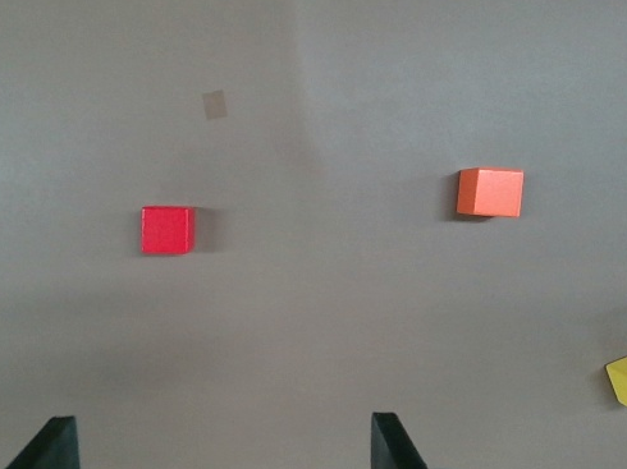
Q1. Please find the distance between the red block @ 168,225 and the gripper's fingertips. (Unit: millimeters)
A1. around 373 millimeters

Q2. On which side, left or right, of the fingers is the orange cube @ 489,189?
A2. right

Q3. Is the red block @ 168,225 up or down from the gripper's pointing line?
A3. up

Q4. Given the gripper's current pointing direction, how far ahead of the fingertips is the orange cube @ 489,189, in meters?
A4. around 0.355 meters

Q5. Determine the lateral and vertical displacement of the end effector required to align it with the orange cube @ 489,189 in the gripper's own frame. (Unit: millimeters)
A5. right by 248 millimeters, up by 80 millimeters

